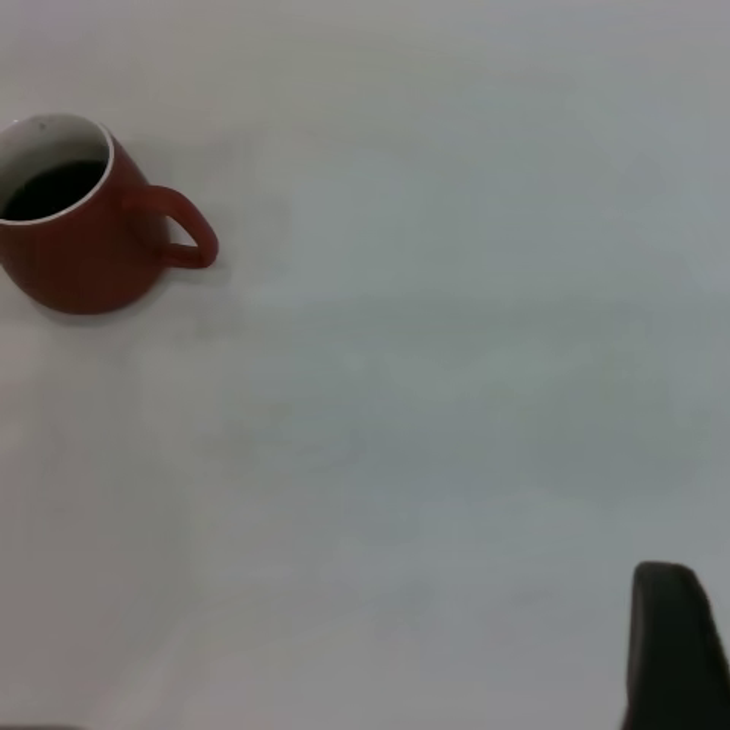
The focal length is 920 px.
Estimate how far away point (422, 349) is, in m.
0.56
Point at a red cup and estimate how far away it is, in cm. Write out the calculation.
Location: (88, 257)
Opposite edges: (26, 290), (135, 163)
Size in pixels = sqrt((135 - 26)^2 + (290 - 163)^2) = 167 px
Actual size: about 9.9 cm
Distance = focal length * actual size / size in pixels = 920 * 9.9 / 167 = 54.5 cm
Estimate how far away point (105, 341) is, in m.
0.56
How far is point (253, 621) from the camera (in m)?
0.48
